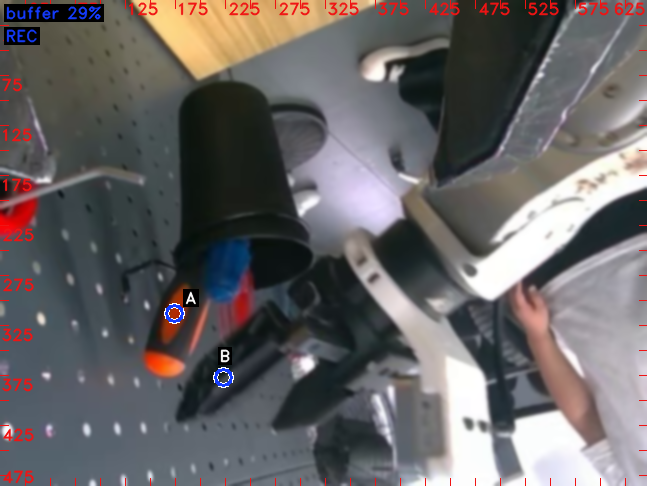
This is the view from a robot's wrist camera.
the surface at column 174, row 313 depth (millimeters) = 302
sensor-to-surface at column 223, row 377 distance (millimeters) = 309
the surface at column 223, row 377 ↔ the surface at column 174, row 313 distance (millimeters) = 43
